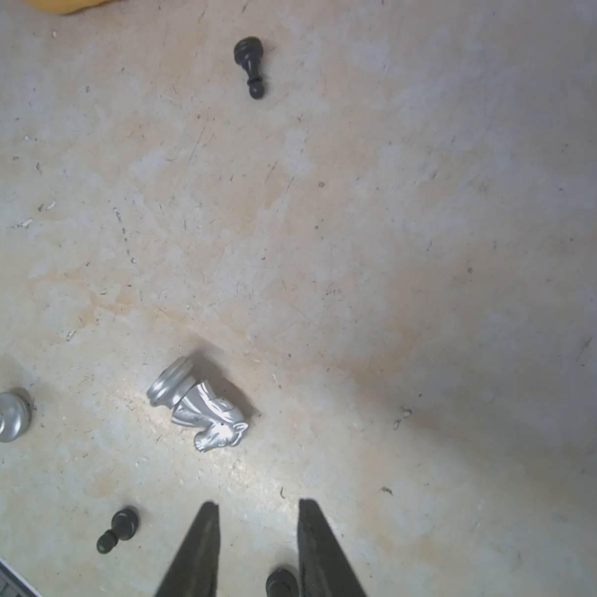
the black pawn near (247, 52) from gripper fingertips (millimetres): 190
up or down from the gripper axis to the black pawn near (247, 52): up
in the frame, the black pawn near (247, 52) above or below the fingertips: above
